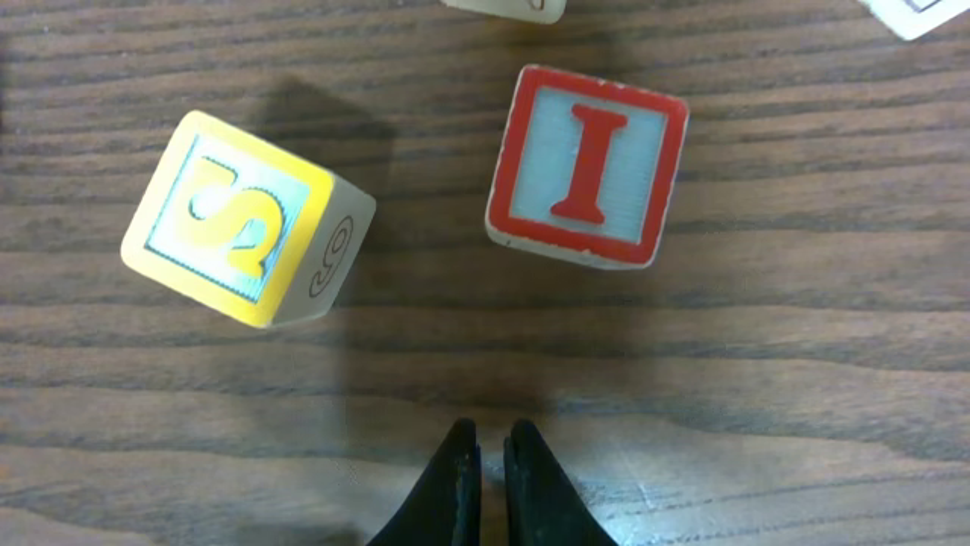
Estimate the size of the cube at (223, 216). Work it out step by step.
True size ≈ 3.9 cm
Edge pixels: (150, 182), (345, 275)
Apparent size = √((345 − 150)² + (275 − 182)²) = 216 px
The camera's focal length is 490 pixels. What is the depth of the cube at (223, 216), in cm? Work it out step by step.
Distance from the camera = focal length × true size / apparent size = 490 × 3.9 / 216 = 8.8 cm
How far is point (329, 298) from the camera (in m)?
0.109
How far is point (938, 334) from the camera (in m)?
0.111
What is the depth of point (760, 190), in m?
0.112
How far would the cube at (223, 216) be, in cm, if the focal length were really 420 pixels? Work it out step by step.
Distance from the camera = focal length × true size / apparent size = 420 × 3.9 / 216 = 7.6 cm
